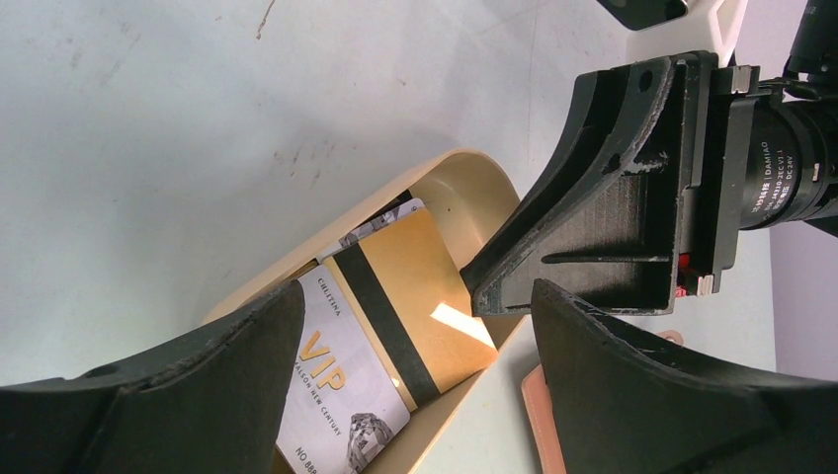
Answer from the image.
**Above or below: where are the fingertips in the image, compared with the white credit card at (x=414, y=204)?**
Below.

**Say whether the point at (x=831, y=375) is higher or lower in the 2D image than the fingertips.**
Lower.

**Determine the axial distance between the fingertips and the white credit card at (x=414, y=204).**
Roughly 60 millimeters.

